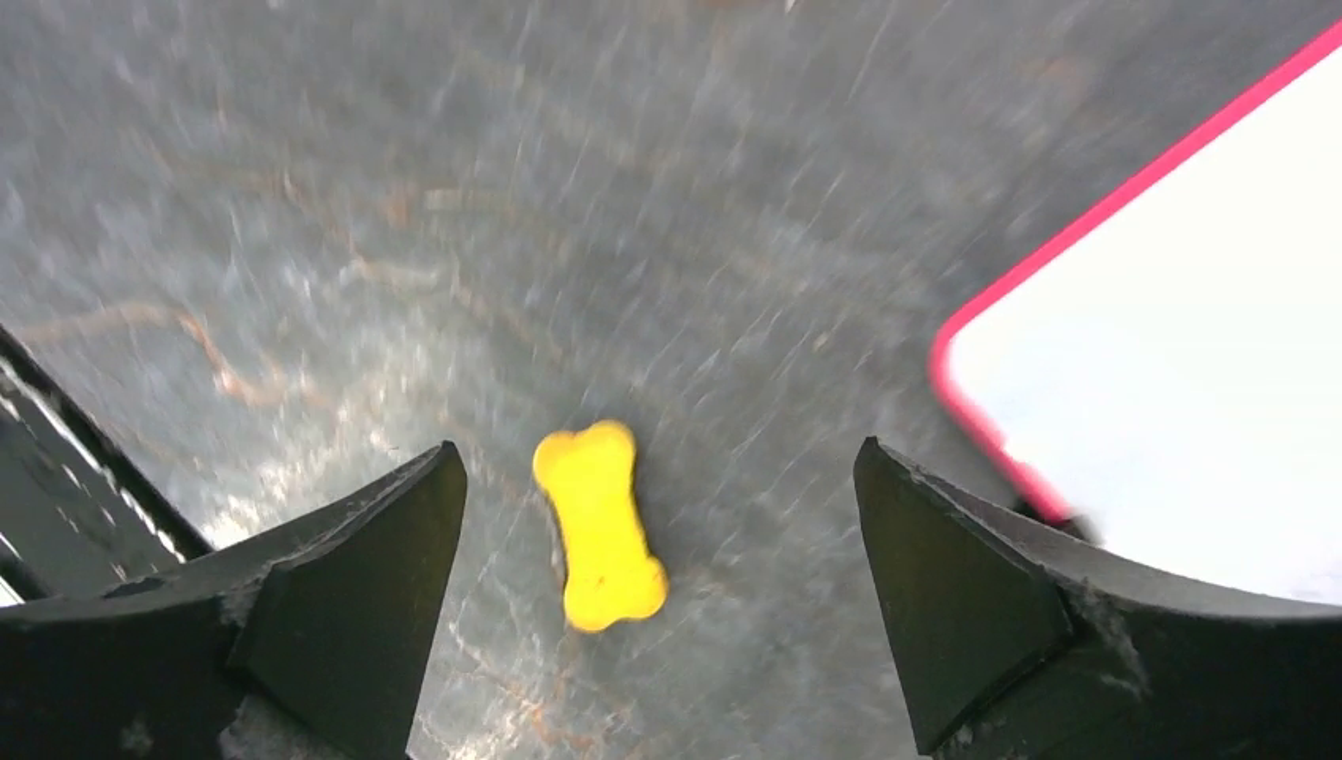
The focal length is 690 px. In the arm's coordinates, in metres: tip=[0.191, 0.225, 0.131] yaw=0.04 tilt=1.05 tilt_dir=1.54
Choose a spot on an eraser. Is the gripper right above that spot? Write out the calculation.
Eraser: at (598, 523)
Going straight down, the gripper lands at: (632, 472)
Gap right in the image ~ -0.012 m
Gap up in the image ~ -0.019 m
Image right, in the arm's axes = (cos(yaw), sin(yaw)) = (cos(0.04), sin(0.04)) = (0.999, 0.040)
Image up, in the arm's axes = (-sin(yaw), cos(yaw)) = (-0.040, 0.999)
Move = gap right * image right + gap up * image up = -0.012 * (0.999, 0.040) + (-0.019) * (-0.040, 0.999) = (-0.011, -0.019) m
Goal = tip + move = (0.191, 0.225) + (-0.011, -0.019) = (0.180, 0.206) m
Distance to move = sqrt((-0.011)**2 + (-0.019)**2) = 0.022 m
Lined up (within 0.02 m)? 0.022 >= 0.02, so no
